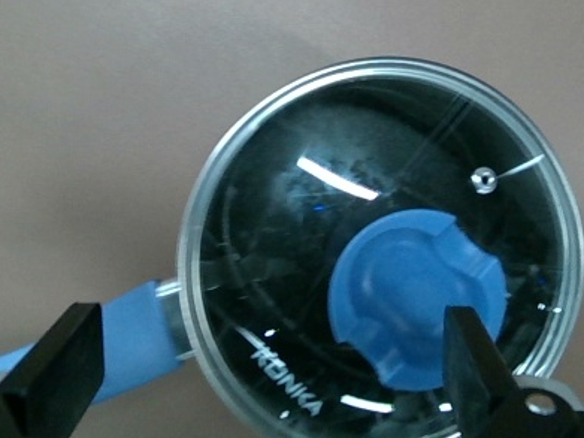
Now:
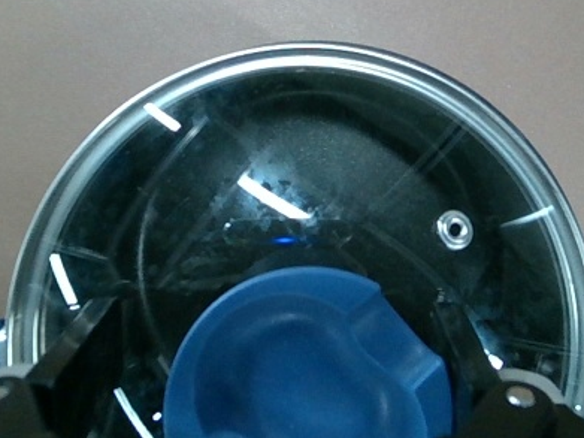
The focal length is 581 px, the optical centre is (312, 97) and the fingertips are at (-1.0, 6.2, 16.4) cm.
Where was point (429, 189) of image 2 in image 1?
[446, 153]
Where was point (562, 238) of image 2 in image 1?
[551, 177]
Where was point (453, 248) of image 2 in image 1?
[485, 192]
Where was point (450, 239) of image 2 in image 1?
[482, 187]
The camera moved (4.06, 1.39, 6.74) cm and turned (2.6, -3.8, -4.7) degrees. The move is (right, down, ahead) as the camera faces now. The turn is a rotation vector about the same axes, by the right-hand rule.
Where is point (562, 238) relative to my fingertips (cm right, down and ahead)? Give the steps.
In image 1: (551, 177)
Lens distortion: small
Without the rotation = (551, 177) rotated by (-2.6, 3.8, 4.7) degrees = (591, 229)
Shift in x = 591 - 562 = 29 px
Pixels from centre = 591 - 312 = 279 px
Depth = (focal length * move right - pixels from centre * move ahead) / shift = (581 * 4.06 - 279 * 6.74) / 29 = (2358.86 - 1880.46) / 29 = 478.4 / 29 = 16.5 cm
Right of the camera = (x - centre x) * depth / focal length = (562 - 312) * 16.5 / 581 = 7.1 cm
Down from the camera = (y - centre y) * depth / focal length = (238 - 97) * 16.5 / 581 = 4.0 cm
Offset = (right, down, depth) - fingertips = (7.1, 4.0, 16.5) - (-1.0, 6.2, 16.4) = (8.1, -2.2, 0.1) cm
Between the fingers? no
